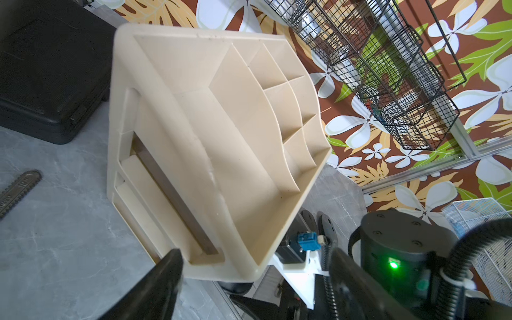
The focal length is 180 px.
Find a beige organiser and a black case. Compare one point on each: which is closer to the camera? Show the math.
Beige organiser: pixel (230, 147), depth ≈ 20.3 cm
Black case: pixel (57, 41), depth ≈ 27.8 cm
Comparison: 20.3 < 27.8
Closer: beige organiser
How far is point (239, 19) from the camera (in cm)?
43.7
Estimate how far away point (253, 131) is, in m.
0.205
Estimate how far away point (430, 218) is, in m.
0.684
